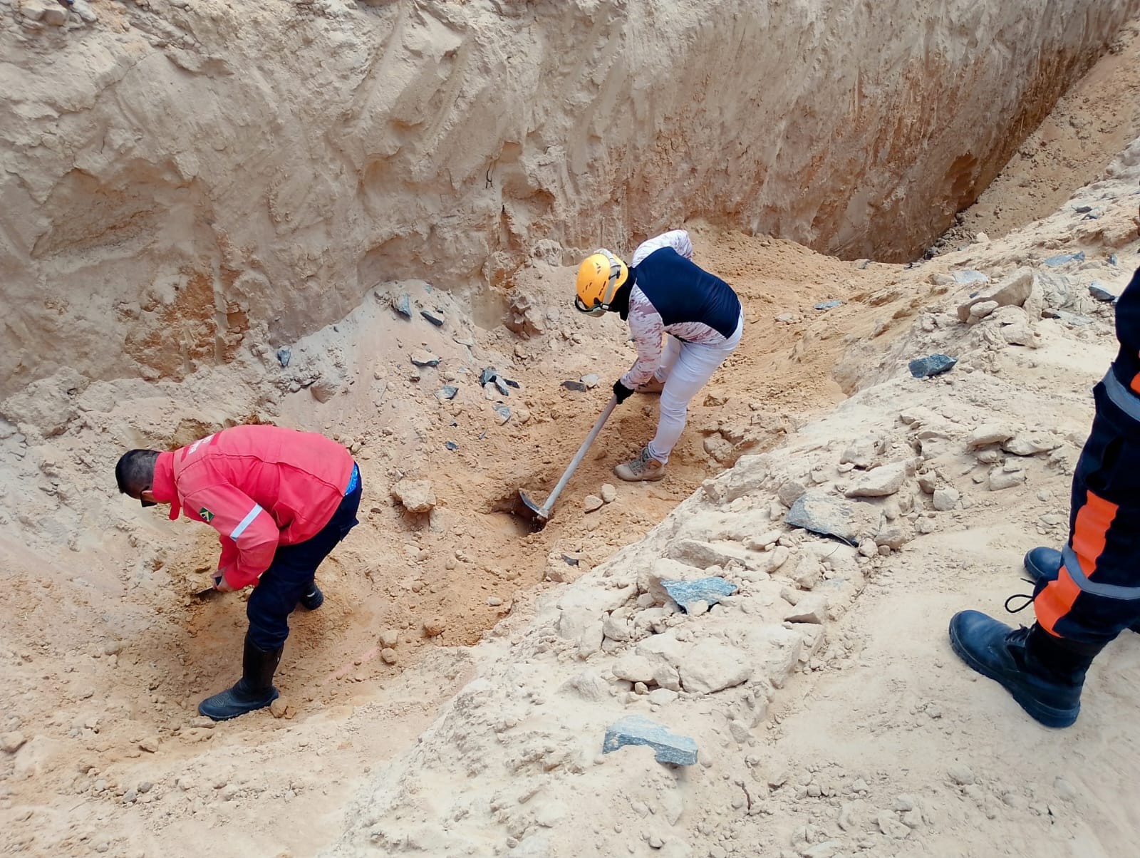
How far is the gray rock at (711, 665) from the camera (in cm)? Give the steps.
Edge pixels: (678, 668), (753, 668)
Real span ≈ 20.1 cm
Span in pixels = 753 − 678 = 75 px
Focal length ≈ 770 px
Distance = focal length × real span / span in pixels = 770 × 20.1 / 75 = 206.4 cm
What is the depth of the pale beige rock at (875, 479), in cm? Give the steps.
Edge pixels: (845, 491), (906, 475)
Real span ≈ 21.5 cm
Span in pixels = √((906 − 845)² + (491 − 475)²) = 63 px
Distance = focal length × real span / span in pixels = 770 × 21.5 / 63 = 262.8 cm
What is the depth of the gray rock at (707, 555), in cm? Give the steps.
Edge pixels: (666, 552), (746, 557)
Real span ≈ 27.3 cm
Span in pixels = √((746 − 666)² + (557 − 552)²) = 80 px
Distance = focal length × real span / span in pixels = 770 × 27.3 / 80 = 262.8 cm
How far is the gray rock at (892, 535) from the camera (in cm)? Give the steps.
Edge pixels: (873, 537), (911, 537)
Real span ≈ 12.1 cm
Span in pixels = 911 − 873 = 38 px
Distance = focal length × real span / span in pixels = 770 × 12.1 / 38 = 245.2 cm
